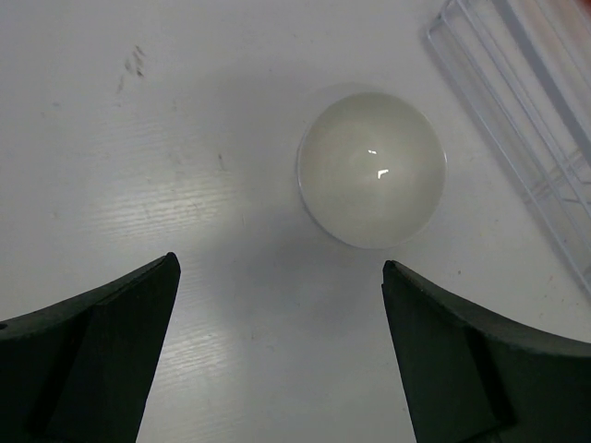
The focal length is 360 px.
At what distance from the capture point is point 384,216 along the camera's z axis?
0.32 metres

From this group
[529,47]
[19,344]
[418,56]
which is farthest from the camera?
[418,56]

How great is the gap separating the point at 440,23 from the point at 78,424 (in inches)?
15.74

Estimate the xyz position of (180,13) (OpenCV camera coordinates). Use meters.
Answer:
(-0.097, -0.179, 0.305)

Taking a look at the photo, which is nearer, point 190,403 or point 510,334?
point 510,334

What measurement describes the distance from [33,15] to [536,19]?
1.506ft

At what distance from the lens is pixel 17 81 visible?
0.29m

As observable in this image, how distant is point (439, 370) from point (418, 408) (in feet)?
0.08

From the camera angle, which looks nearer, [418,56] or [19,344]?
[19,344]

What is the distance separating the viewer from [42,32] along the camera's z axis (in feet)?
0.95

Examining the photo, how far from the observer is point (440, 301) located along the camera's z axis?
9.7 centimetres

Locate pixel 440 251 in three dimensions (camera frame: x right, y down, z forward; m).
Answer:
(0.140, 0.027, 0.347)

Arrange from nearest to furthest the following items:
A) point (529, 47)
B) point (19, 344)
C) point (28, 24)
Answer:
point (19, 344) → point (529, 47) → point (28, 24)

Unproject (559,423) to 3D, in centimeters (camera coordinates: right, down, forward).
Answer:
(4.0, 3.0, 5.4)

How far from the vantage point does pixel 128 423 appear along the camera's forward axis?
10.6 cm

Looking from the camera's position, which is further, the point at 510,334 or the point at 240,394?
the point at 240,394

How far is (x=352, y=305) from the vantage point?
1.095 feet

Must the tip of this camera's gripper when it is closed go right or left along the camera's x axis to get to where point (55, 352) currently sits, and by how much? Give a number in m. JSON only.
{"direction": "left", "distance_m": 0.043}

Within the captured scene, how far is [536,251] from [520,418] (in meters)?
0.37

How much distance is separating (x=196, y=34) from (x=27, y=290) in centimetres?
25.4

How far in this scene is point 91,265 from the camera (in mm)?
297

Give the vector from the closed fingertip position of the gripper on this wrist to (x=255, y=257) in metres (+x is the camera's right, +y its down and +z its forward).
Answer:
(-0.028, 0.012, 0.169)

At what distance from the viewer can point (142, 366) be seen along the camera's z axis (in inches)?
4.55

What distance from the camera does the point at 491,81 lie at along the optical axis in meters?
0.35

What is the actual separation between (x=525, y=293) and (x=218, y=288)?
0.30 m

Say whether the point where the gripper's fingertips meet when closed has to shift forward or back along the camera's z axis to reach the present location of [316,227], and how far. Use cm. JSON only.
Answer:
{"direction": "forward", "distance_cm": 17.8}

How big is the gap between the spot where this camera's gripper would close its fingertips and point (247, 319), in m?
0.18
